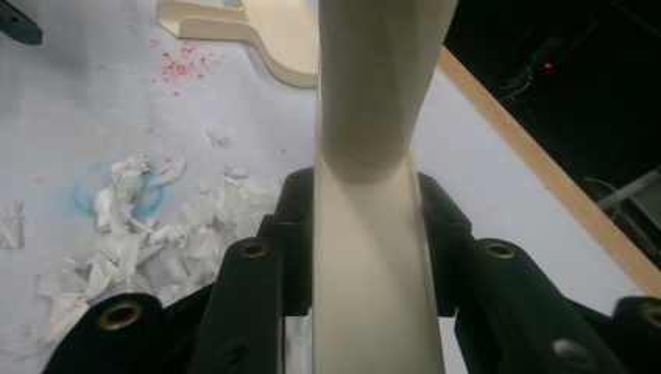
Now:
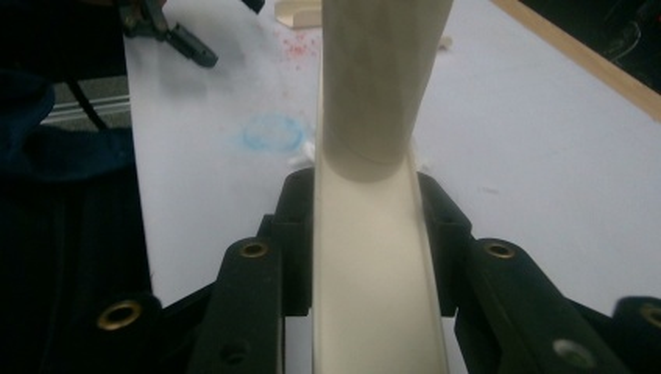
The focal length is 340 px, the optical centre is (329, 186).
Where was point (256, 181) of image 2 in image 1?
[77, 269]
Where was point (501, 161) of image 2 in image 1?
hidden
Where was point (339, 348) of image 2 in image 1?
moved
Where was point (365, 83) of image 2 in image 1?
moved
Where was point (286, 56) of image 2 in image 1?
[162, 76]
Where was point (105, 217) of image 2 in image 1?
out of view
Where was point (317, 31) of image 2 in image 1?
[212, 47]
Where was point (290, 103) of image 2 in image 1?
[155, 145]
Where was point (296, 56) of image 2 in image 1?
[177, 77]
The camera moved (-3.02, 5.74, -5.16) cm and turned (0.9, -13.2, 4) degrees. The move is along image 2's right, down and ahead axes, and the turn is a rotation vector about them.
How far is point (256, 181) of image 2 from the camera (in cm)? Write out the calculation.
Same point in image 1: (77, 269)
Lens distortion: small
Corrected for the turn = (77, 269) rotated by (-0.9, 13.2, -4) degrees = (187, 277)
Shift in y = 277 - 181 = 96 px
Pixels from centre = 277 - 186 = 91 px
Depth = (focal length · move down - pixels from centre · move ahead) / shift = (340 · 5.74 - 91 · (-5.16)) / 96 = (1951.6 - (-469.56)) / 96 = 2421.16 / 96 = 25.2 cm
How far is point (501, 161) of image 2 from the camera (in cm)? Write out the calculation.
Same point in image 1: hidden, so can't triangulate
Depth ≈ 29.3 cm
